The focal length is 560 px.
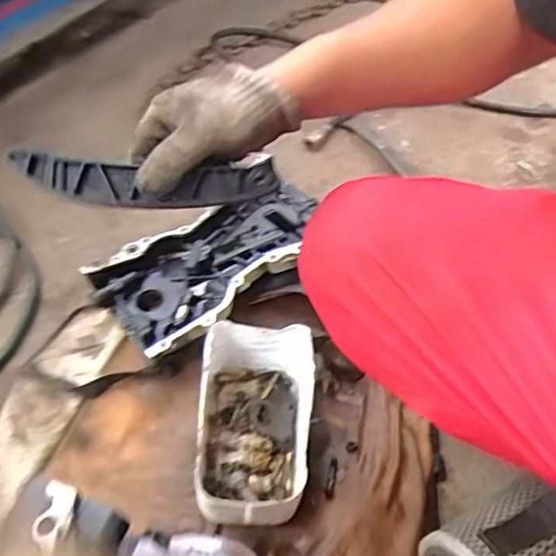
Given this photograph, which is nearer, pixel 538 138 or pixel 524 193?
pixel 524 193

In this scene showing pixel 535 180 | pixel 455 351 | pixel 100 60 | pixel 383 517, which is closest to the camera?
pixel 455 351

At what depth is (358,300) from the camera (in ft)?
1.341

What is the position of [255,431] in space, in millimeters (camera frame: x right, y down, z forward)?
(-28, 188, 680)

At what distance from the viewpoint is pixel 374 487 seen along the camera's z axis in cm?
63.8

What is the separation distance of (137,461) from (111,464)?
29mm

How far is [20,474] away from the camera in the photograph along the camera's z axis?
623mm

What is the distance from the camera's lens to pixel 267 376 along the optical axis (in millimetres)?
725

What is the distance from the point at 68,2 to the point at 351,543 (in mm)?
1074

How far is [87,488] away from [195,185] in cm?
39.7

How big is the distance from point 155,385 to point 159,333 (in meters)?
0.069

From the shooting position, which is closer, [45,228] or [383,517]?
[383,517]

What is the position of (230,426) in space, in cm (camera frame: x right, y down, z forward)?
(-5.8, 18.3, 68.1)

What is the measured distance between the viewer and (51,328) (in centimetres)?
77.7

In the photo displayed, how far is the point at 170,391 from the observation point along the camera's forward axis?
706mm

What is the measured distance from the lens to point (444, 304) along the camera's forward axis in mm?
395

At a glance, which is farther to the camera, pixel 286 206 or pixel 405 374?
pixel 286 206

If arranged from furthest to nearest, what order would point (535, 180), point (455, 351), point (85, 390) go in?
point (535, 180) > point (85, 390) > point (455, 351)

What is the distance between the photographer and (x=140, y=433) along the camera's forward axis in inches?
26.57

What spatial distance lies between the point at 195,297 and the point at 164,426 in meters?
0.180

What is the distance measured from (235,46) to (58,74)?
404 mm

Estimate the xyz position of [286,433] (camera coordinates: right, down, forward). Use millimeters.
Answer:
(10, 188, 672)

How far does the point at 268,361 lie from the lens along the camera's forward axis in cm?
72.4
